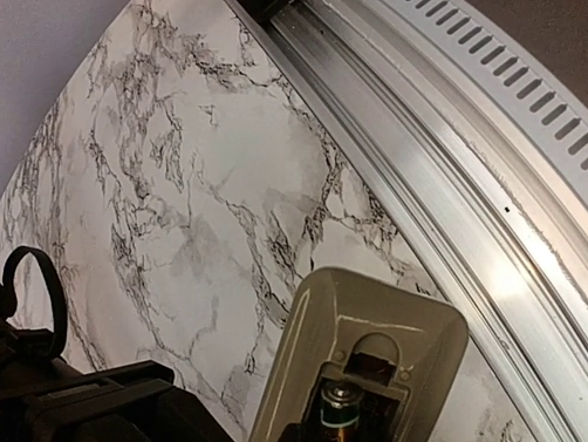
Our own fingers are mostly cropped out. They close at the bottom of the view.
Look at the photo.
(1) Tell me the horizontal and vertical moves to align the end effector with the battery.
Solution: I'd say 0.2 cm to the right and 1.6 cm up.
